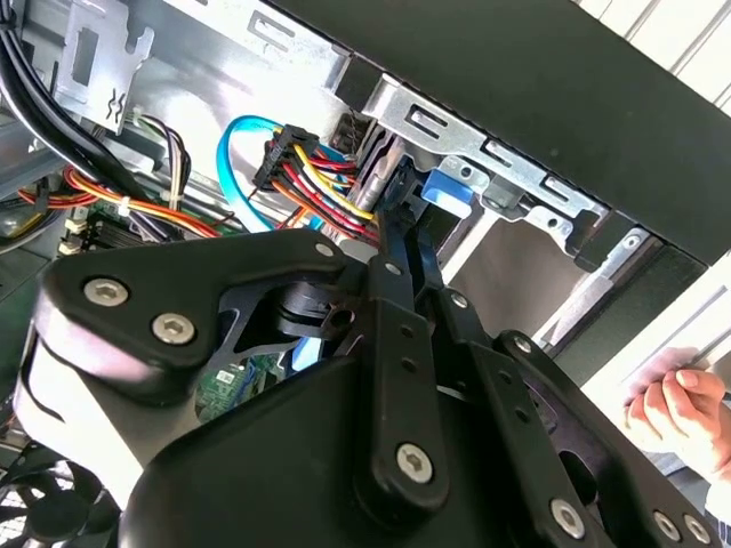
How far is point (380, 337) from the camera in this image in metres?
0.088

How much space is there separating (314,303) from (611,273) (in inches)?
4.10

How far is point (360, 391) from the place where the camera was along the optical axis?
0.081 meters

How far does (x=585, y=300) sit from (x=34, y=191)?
29.6 cm

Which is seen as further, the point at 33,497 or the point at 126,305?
the point at 33,497

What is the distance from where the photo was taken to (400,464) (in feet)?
0.206

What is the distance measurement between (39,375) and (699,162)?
165 mm

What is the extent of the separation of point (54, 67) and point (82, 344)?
27.5 centimetres

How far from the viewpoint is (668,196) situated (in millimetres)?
132

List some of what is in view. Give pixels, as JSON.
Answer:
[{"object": "coloured power wires", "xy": [320, 172]}]

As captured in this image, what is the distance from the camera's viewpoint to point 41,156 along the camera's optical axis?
240mm

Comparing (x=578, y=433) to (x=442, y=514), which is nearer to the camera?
(x=442, y=514)

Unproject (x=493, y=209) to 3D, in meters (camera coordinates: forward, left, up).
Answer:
(0.153, -0.044, 0.021)

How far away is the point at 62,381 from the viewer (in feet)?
0.229

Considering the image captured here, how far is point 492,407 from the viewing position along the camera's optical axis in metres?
0.083

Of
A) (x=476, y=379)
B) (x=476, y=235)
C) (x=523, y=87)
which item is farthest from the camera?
(x=476, y=235)

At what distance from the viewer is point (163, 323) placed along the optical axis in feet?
0.233

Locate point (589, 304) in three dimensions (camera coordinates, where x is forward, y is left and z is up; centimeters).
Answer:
(15.7, -7.9, -1.1)
